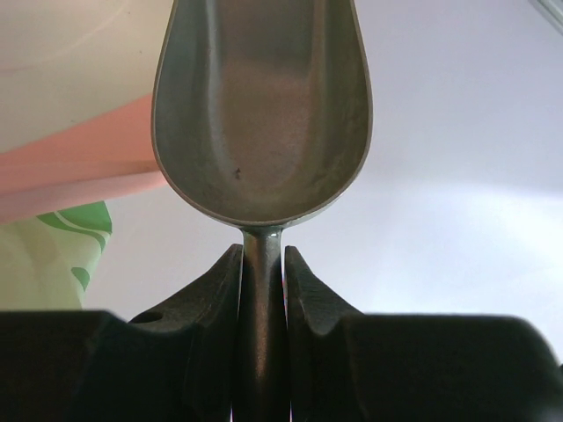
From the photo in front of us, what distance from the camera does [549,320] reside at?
2.161 ft

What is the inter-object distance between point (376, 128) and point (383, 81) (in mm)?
72

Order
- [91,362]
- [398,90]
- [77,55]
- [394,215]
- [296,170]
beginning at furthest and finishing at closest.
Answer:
[394,215] → [398,90] → [77,55] → [296,170] → [91,362]

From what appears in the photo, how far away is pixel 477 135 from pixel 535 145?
0.100 m

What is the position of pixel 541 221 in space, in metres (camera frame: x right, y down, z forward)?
(0.462, 0.023, 0.595)

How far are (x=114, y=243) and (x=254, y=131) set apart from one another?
534 mm

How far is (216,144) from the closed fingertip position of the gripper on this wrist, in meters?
0.052

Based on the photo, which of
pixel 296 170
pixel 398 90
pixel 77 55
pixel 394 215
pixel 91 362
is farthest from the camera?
pixel 394 215

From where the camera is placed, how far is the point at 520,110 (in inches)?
21.13

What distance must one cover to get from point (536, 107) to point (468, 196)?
6.64 inches

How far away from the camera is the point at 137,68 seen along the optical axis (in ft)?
0.803

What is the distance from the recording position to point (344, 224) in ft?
1.942

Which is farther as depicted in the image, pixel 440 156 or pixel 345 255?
pixel 345 255

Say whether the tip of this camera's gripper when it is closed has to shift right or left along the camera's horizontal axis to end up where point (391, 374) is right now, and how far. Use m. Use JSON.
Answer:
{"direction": "right", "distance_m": 0.017}

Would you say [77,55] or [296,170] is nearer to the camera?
[296,170]

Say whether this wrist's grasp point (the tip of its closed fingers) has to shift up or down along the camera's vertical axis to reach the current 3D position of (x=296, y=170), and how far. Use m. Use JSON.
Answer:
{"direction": "up", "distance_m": 0.036}

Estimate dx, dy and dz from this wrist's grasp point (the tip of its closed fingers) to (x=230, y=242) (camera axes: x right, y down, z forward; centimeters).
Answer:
(-7.9, 3.9, 45.0)

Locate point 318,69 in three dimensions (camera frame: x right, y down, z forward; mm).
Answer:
(18, -63, 155)

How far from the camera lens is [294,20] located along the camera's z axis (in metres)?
0.155

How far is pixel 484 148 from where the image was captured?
55.5 cm

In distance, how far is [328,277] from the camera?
62.2 centimetres

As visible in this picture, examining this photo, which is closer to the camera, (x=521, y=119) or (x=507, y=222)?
(x=521, y=119)

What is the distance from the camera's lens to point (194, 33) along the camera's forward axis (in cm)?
14.4

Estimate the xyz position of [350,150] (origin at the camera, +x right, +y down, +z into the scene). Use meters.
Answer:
(0.028, -0.023, 0.135)

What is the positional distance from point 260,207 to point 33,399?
10.9cm

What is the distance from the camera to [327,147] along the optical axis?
146mm

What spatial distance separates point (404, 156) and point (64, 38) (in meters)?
0.483
